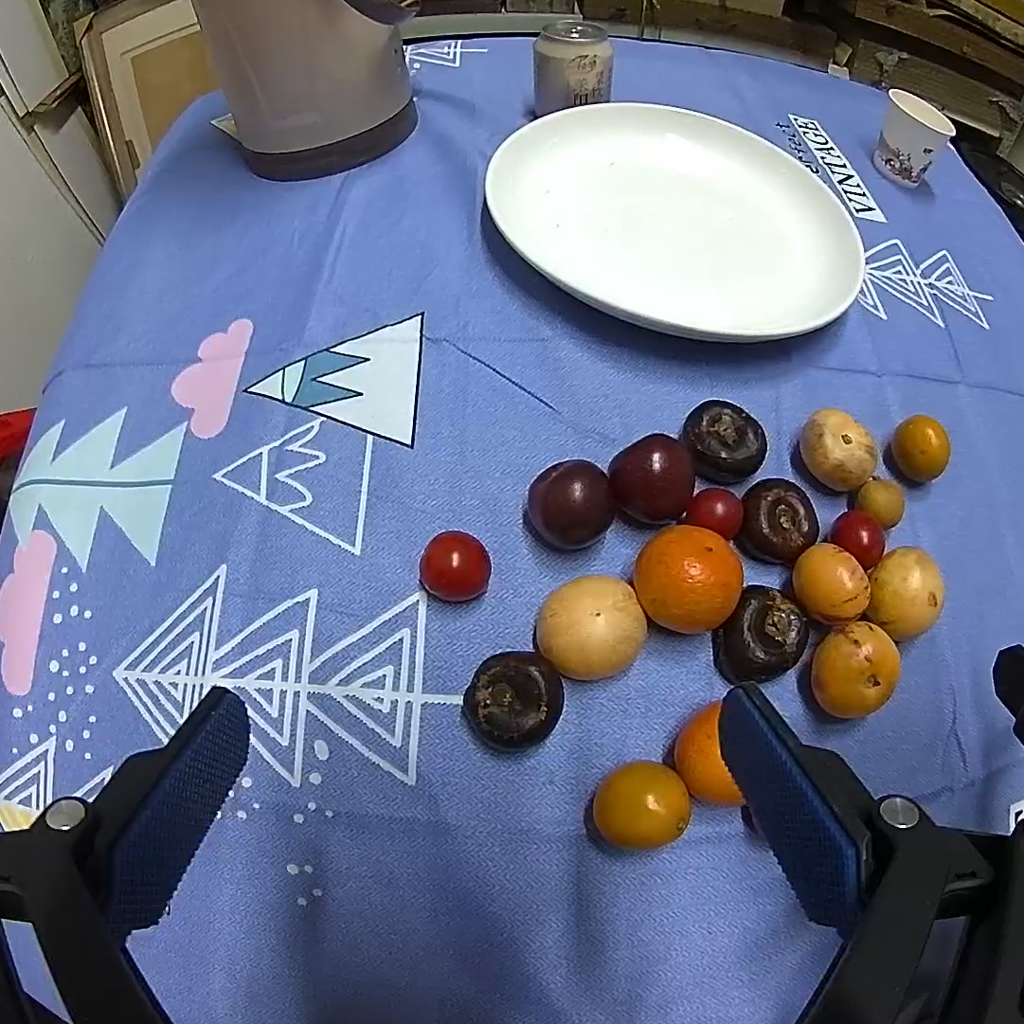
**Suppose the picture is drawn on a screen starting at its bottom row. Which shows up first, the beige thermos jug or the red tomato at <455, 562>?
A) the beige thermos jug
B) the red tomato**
B

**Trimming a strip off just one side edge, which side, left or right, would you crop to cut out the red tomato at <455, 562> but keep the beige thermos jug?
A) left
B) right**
B

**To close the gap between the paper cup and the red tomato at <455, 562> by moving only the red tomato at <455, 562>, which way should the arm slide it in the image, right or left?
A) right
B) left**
A

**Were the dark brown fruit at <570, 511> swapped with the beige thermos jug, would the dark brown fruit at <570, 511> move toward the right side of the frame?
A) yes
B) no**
B

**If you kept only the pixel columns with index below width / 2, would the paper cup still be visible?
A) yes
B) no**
B

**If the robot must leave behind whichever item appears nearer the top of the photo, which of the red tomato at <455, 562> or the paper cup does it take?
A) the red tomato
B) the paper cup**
A

